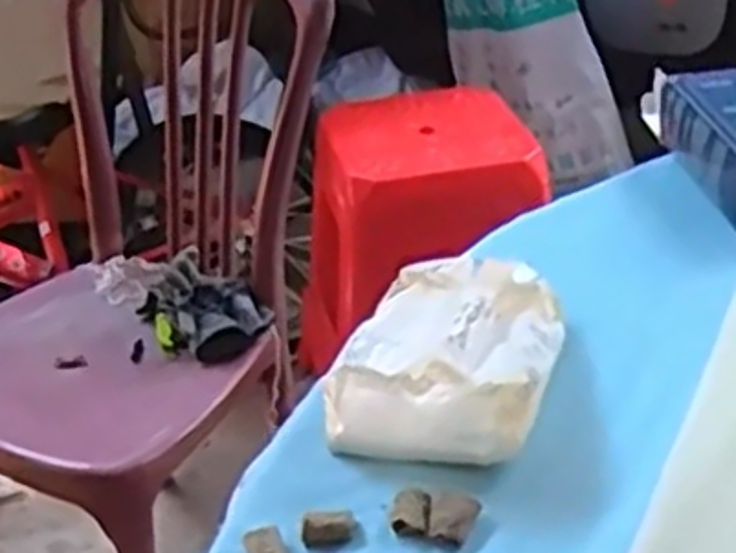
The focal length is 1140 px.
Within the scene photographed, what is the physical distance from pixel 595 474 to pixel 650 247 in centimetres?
23.7

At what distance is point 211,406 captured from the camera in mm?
1275

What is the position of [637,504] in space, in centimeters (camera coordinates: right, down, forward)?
(12.2, 10.4, 52.4)

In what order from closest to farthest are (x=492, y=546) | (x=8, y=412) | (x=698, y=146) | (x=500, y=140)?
(x=492, y=546), (x=698, y=146), (x=8, y=412), (x=500, y=140)

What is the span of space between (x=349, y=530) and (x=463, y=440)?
68 mm

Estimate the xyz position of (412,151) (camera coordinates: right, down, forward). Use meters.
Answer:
(0.064, -0.184, 1.692)

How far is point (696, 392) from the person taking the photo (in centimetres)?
59.8

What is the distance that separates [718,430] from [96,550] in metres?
1.363

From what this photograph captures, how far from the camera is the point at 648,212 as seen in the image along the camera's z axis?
0.772 m

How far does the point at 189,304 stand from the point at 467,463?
87.4 centimetres

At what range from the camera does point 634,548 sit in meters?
0.501

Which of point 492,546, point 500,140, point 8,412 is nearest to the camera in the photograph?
point 492,546

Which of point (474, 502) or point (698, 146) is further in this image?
point (698, 146)

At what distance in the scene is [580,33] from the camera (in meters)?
2.339

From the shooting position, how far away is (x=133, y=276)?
1.538 meters

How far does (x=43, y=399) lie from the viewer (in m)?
1.362

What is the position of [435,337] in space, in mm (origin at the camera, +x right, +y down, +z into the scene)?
(34, 31, 582)

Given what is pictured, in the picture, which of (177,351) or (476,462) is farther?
(177,351)

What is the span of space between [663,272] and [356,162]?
0.996 meters

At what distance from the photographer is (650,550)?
498 millimetres

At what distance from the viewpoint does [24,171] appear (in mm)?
2117

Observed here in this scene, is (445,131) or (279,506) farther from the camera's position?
(445,131)

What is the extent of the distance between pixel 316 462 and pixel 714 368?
21.8 cm
